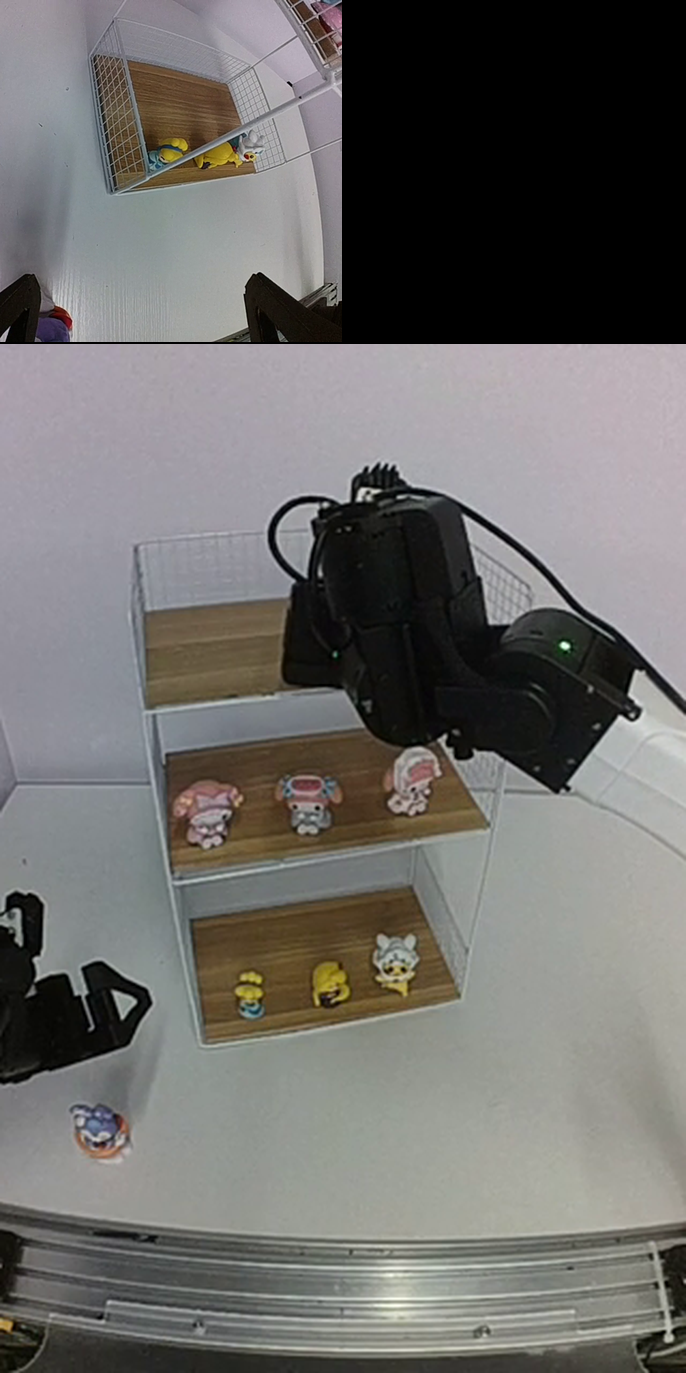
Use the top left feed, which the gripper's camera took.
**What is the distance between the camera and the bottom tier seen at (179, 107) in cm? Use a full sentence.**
From where the picture was taken, the bottom tier seen at (179, 107) is about 36.1 cm away.

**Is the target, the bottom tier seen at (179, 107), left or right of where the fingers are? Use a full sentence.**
To center on the bottom tier seen at (179, 107), the arm must translate right.

